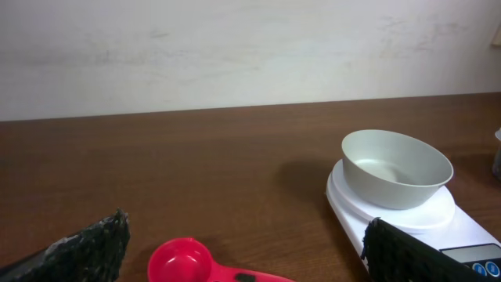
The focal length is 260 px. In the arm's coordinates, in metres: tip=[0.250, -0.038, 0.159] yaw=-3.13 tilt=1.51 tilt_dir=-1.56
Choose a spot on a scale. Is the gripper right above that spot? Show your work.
Scale: at (435, 222)
Spot straight below the gripper: below the image
Offset right in the image ≈ 0.206 m
Offset up in the image ≈ 0.131 m
Image right, in the arm's axes = (cos(yaw), sin(yaw)) = (cos(-3.13), sin(-3.13)) = (-1.000, -0.012)
Image up, in the arm's axes = (-sin(yaw), cos(yaw)) = (0.012, -1.000)
Move = offset right * image right + offset up * image up = 0.206 * (-1.000, -0.012) + 0.131 * (0.012, -1.000) = (-0.204, -0.133) m
Target = tip + move = (0.250, -0.038) + (-0.204, -0.133) = (0.046, -0.171) m
Length of the move = sqrt((-0.204)^2 + (-0.133)^2) = 0.244 m
Lined up (within 0.02 m)? 0.244 >= 0.02, so no
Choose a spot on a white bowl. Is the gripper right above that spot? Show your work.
White bowl: at (397, 169)
Spot straight below the gripper: below the image
Offset right in the image ≈ 0.202 m
Offset up in the image ≈ 0.215 m
Image right, in the arm's axes = (cos(yaw), sin(yaw)) = (cos(-3.13), sin(-3.13)) = (-1.000, -0.012)
Image up, in the arm's axes = (-sin(yaw), cos(yaw)) = (0.012, -1.000)
Move = offset right * image right + offset up * image up = 0.202 * (-1.000, -0.012) + 0.215 * (0.012, -1.000) = (-0.199, -0.217) m
Target = tip + move = (0.250, -0.038) + (-0.199, -0.217) = (0.051, -0.255) m
Length of the move = sqrt((-0.199)^2 + (-0.217)^2) = 0.294 m
Lined up (within 0.02 m)? 0.294 >= 0.02, so no
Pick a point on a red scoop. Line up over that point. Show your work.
Red scoop: at (182, 262)
Spot straight below the gripper: below the image
Offset right in the image ≈ -0.068 m
Offset up in the image ≈ 0.096 m
Image right, in the arm's axes = (cos(yaw), sin(yaw)) = (cos(-3.13), sin(-3.13)) = (-1.000, -0.012)
Image up, in the arm's axes = (-sin(yaw), cos(yaw)) = (0.012, -1.000)
Move = offset right * image right + offset up * image up = -0.068 * (-1.000, -0.012) + 0.096 * (0.012, -1.000) = (0.069, -0.095) m
Target = tip + move = (0.250, -0.038) + (0.069, -0.095) = (0.319, -0.133) m
Length of the move = sqrt(0.069^2 + (-0.095)^2) = 0.117 m
Already lined up (within 0.02 m)? 0.117 >= 0.02, so no
